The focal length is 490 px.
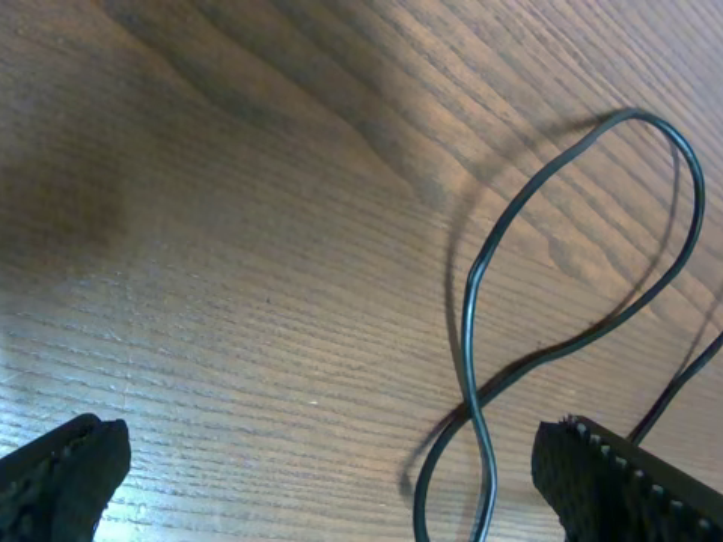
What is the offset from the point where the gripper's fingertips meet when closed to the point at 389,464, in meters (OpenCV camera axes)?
(0.017, 0.044, 0.103)

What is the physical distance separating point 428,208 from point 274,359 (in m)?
0.082

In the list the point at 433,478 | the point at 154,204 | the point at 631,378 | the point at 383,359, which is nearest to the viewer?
the point at 154,204

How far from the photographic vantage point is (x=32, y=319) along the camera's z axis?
0.420ft

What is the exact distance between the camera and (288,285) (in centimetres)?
16.6

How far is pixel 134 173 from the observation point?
0.137m

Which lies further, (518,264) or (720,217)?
(720,217)

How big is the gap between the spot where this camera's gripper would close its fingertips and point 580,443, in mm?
45

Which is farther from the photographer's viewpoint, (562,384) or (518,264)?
(562,384)

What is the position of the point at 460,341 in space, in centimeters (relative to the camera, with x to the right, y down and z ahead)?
(4.2, 3.0, 21.1)

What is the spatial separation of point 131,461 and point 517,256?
172mm

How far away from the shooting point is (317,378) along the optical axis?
6.94 inches

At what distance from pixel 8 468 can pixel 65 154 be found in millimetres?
90

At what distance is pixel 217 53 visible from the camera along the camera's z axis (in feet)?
0.477

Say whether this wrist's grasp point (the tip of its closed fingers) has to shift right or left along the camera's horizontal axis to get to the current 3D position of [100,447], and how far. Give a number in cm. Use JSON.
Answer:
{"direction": "left", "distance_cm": 4.3}

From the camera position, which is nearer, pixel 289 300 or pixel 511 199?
pixel 289 300

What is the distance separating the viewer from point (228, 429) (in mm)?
161

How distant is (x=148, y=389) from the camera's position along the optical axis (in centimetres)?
14.6

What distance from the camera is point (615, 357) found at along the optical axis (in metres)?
0.269

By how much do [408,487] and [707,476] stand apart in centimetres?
25.8

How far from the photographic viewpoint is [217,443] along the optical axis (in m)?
0.160

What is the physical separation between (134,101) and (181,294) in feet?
0.189

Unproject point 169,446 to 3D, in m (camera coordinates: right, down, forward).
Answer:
(-0.061, 0.056, 0.151)

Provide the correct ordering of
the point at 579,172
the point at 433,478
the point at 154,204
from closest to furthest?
the point at 154,204
the point at 433,478
the point at 579,172

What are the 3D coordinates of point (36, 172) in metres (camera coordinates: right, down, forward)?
(-0.086, -0.026, 0.125)

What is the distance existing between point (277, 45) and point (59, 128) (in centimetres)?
7.0

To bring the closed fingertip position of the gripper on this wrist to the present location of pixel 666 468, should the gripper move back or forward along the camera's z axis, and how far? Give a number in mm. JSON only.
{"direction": "back", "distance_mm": 21}
